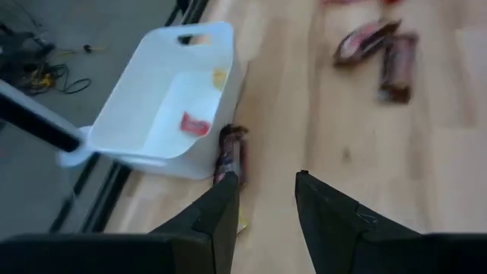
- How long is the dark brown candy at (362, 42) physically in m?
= 0.098
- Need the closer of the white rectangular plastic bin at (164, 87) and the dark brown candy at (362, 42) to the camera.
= dark brown candy
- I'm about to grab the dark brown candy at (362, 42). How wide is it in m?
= 0.037
